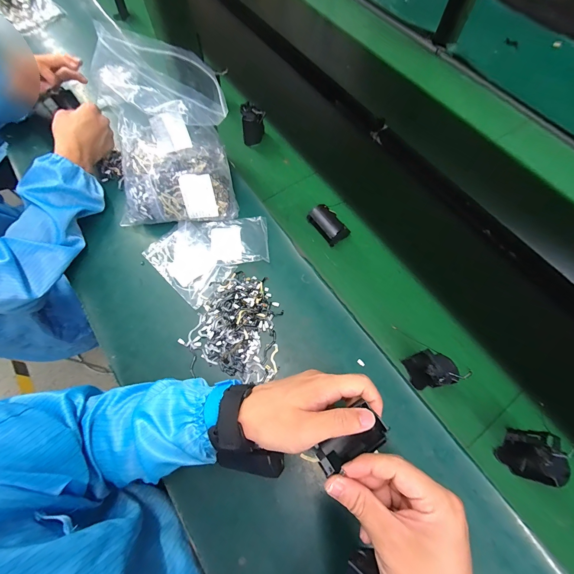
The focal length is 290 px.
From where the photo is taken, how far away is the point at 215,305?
448 millimetres

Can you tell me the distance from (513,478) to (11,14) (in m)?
1.41

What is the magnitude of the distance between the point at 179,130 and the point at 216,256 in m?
0.19

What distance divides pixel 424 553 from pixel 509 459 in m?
0.26

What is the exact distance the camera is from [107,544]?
0.24 m

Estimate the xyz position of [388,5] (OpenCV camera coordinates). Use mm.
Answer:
(289, -801, 827)

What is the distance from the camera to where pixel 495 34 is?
2.534 ft

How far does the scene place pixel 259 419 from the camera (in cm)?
26.6

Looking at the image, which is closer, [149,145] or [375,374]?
[375,374]

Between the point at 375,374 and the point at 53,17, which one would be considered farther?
the point at 53,17

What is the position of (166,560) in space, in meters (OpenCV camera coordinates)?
(-0.132, 0.299, 0.317)

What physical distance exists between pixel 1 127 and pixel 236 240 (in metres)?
0.58

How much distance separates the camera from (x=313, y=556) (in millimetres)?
341

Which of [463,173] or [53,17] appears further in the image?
[53,17]

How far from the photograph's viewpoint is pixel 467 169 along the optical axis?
673mm

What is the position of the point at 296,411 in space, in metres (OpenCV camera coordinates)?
(0.009, 0.113, 0.264)

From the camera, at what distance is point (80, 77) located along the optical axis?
51.2 centimetres

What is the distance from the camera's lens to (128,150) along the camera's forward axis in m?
0.46

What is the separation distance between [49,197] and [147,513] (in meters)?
0.47

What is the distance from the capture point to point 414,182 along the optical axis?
590 millimetres

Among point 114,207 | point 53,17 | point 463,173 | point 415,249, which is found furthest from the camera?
point 53,17

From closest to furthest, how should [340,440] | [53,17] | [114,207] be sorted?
[340,440] < [114,207] < [53,17]

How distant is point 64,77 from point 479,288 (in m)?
0.84
